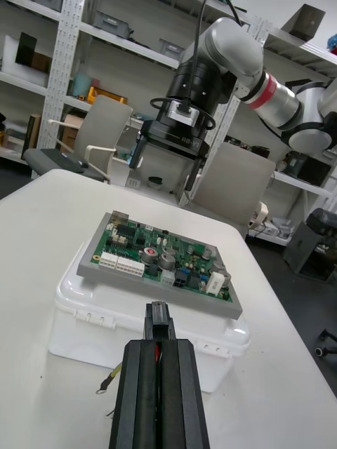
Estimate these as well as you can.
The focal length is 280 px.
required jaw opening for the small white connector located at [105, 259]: 0.018 m.
